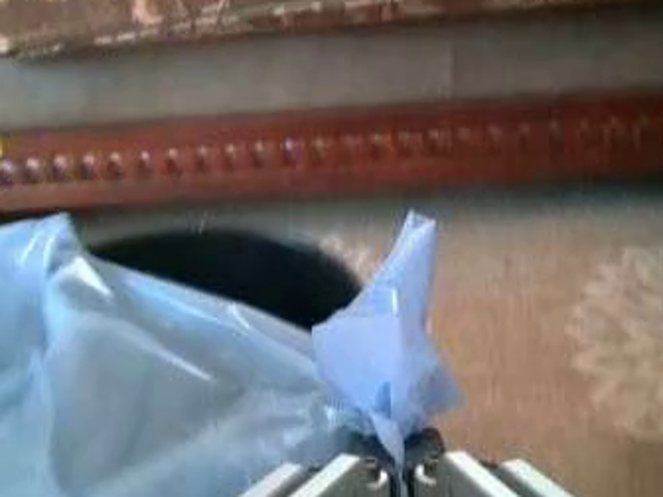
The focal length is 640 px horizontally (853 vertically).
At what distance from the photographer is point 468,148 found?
0.86m

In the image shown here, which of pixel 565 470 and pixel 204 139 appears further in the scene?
pixel 204 139

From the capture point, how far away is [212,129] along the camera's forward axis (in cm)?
87.2

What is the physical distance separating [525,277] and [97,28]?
58.2 centimetres

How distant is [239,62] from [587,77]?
462 mm

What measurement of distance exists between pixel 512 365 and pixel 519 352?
2.6cm

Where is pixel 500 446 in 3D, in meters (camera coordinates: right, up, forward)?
(0.162, -0.143, 0.613)

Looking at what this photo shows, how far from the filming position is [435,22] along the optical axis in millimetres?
820

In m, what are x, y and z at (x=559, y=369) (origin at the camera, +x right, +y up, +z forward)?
(0.248, -0.099, 0.691)

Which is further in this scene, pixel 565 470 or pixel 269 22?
pixel 269 22

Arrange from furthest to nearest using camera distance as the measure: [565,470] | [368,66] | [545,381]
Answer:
[368,66] > [545,381] > [565,470]

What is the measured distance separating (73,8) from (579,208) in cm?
73.5

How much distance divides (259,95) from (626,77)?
1.615ft

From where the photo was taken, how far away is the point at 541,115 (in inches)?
33.59

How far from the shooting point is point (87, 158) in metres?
0.89

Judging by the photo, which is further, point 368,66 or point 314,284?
point 368,66

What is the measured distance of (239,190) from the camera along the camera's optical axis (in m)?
0.89

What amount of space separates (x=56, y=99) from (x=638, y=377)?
0.77m

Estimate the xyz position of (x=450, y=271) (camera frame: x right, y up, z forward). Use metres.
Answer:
(0.161, -0.023, 0.862)

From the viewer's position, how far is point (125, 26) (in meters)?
0.76

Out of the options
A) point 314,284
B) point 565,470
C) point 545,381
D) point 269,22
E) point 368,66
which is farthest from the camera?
point 368,66

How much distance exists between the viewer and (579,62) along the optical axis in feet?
2.74

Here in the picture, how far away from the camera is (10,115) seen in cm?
88.1
